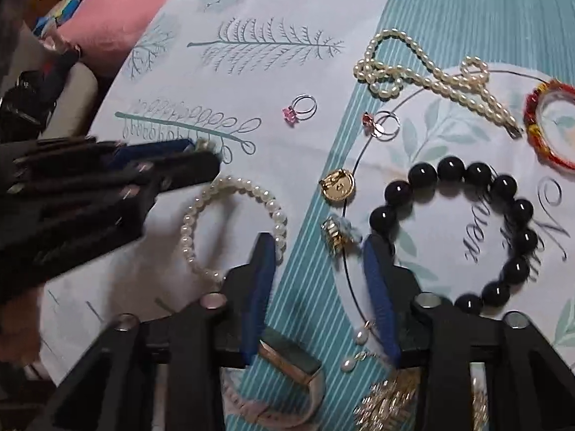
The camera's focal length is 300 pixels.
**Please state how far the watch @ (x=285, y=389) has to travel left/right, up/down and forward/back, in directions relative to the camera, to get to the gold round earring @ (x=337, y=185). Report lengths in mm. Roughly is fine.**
right 30, up 118, forward 27

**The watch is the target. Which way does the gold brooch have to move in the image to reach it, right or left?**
left

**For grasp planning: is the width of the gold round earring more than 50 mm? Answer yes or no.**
no

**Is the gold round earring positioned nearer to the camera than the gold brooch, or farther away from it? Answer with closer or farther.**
farther

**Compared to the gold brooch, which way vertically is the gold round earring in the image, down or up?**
up

